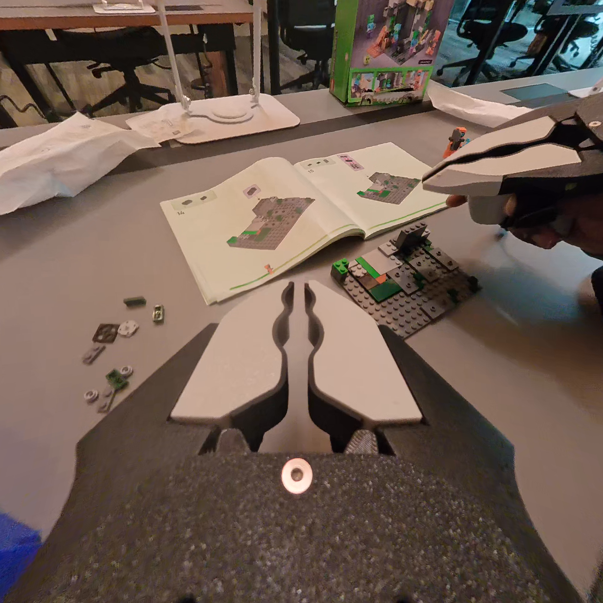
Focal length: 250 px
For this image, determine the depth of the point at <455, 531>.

4.3 cm

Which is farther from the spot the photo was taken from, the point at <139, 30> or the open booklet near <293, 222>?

the point at <139, 30>

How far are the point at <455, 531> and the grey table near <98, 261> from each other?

33.0 cm

